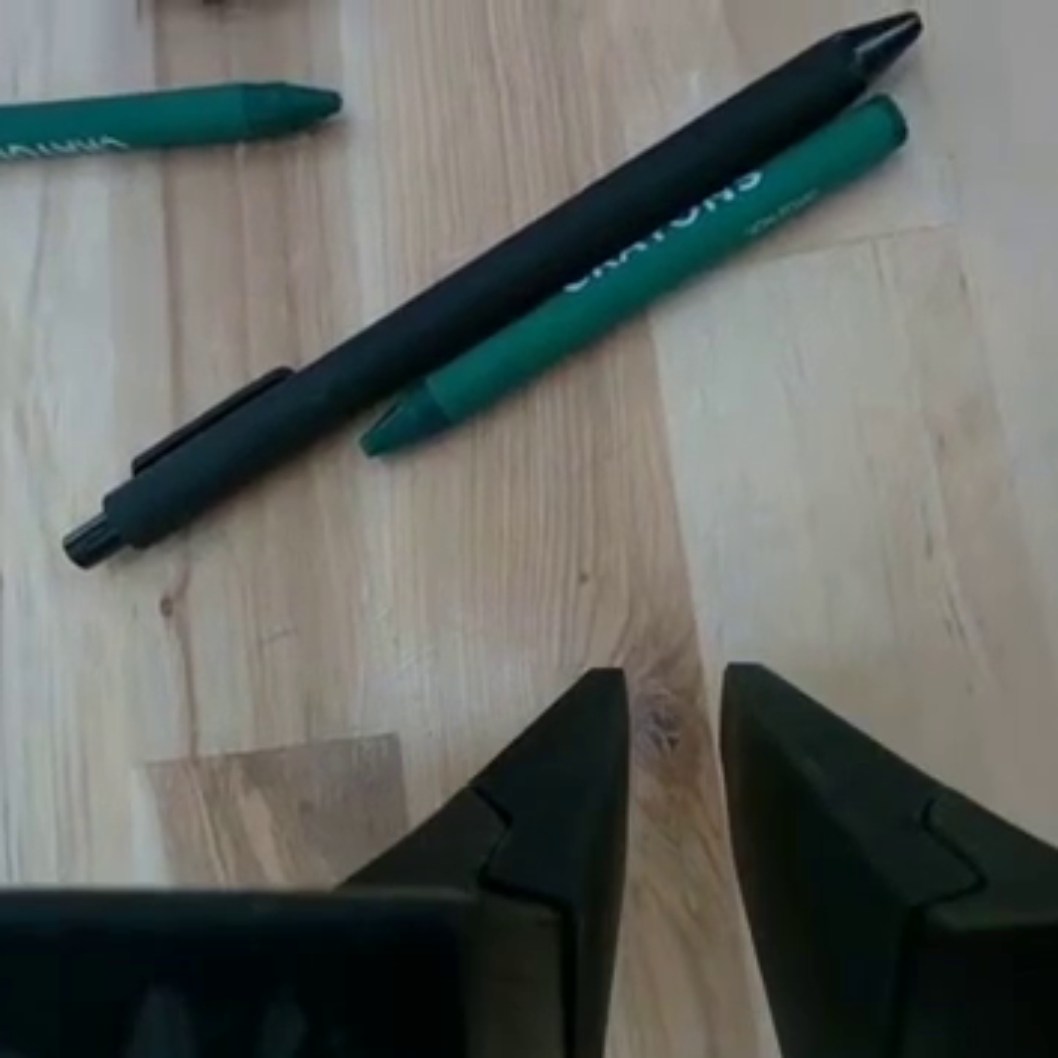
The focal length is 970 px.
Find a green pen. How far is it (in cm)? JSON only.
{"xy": [838, 153], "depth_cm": 13.3}
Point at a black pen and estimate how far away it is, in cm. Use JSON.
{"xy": [290, 406], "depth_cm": 14.1}
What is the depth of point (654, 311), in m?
0.14
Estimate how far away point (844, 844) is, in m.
0.07
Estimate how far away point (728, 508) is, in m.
0.13
